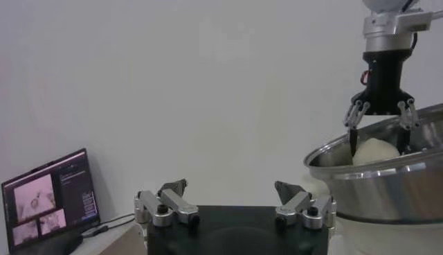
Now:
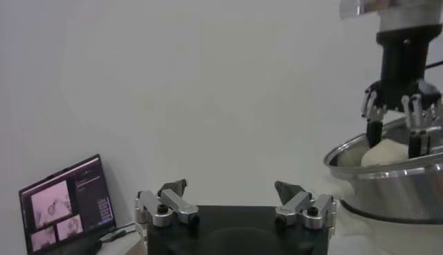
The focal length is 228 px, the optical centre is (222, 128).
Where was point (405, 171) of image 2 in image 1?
[379, 172]
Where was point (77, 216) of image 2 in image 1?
[61, 210]
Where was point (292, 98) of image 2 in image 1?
[280, 98]
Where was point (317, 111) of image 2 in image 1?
[304, 112]
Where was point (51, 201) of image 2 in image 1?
[34, 195]
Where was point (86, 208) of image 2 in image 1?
[70, 203]
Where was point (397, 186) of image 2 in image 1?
[370, 187]
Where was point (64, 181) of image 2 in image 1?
[49, 175]
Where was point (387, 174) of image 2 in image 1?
[362, 174]
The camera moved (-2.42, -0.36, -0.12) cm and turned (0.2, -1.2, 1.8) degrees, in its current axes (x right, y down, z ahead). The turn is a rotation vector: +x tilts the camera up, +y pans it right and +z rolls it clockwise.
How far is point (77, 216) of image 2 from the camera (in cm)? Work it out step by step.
Same point in image 1: (61, 210)
Lens distortion: small
With the camera's turn undone = (61, 210) rotated by (-0.2, 1.2, -1.8) degrees = (70, 215)
Disparity in x = 70 - 77 = -7 px, too small to triangulate
Depth by eye ≈ 83.0 cm
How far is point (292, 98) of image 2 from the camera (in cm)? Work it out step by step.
Same point in image 1: (280, 98)
Lens distortion: small
With the camera's turn undone = (280, 98) rotated by (-0.2, 1.2, -1.8) degrees = (284, 97)
Disparity in x = 284 - 292 = -8 px, too small to triangulate
Depth by eye ≈ 69.5 cm
